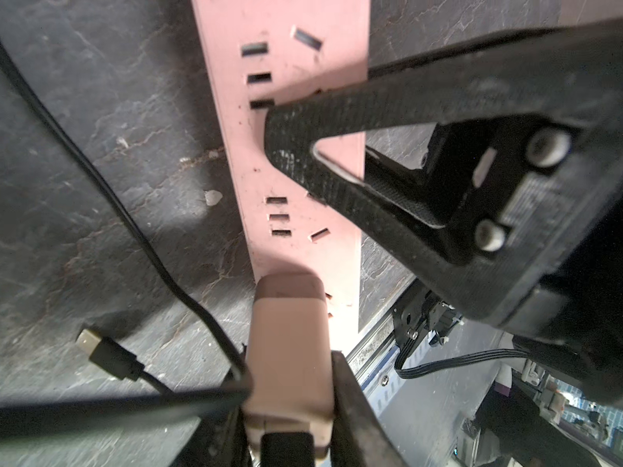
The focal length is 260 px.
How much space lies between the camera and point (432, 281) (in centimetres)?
7.5

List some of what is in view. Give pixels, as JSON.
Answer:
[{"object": "pink adapter", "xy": [286, 319]}]

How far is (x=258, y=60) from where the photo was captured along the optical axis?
67 mm

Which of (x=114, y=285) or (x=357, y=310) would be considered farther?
(x=357, y=310)

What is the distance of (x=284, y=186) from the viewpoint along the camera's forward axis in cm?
8.6

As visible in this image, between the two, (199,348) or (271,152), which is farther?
(199,348)

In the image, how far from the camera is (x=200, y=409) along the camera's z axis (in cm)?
7.1

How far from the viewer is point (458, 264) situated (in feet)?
0.229

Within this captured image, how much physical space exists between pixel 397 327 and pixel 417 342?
38mm

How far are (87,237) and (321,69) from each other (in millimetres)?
90

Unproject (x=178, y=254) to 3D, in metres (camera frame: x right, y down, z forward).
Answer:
(-0.056, 0.008, 0.105)

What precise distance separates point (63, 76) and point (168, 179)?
1.55 inches

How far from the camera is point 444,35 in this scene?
7.31 inches

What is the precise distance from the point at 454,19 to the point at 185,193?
21.7cm

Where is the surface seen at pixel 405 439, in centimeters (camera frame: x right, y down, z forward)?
(12.2, 25.4, 36.8)

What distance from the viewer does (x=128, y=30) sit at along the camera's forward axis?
75mm

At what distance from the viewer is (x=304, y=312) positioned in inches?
3.53

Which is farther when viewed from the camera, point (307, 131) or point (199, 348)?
point (199, 348)
